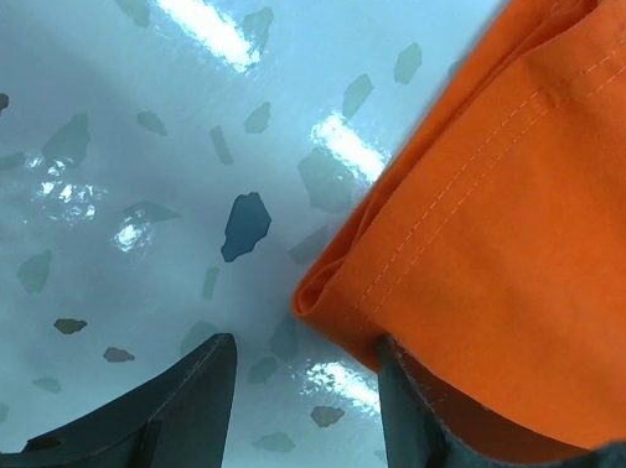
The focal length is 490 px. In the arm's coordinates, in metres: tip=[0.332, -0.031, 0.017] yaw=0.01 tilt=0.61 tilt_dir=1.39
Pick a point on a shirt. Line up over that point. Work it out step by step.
Shirt: pixel (522, 240)
Where the gripper would land: (302, 339)
Error right in the picture ≈ 0.070 m
Error up in the picture ≈ 0.031 m
Picture right, in the arm's axes = (cos(yaw), sin(yaw)) = (cos(0.01), sin(0.01)) = (1.000, 0.010)
Picture up, in the arm's axes = (-sin(yaw), cos(yaw)) = (-0.010, 1.000)
Move = error right * picture right + error up * picture up = 0.070 * (1.000, 0.010) + 0.031 * (-0.010, 1.000) = (0.070, 0.032) m
Target = tip + move = (0.332, -0.031) + (0.070, 0.032) = (0.402, 0.001) m
Length of the move = sqrt(0.070^2 + 0.032^2) = 0.077 m
Lined up to begin with (within 0.02 m)? 0.077 >= 0.02, so no
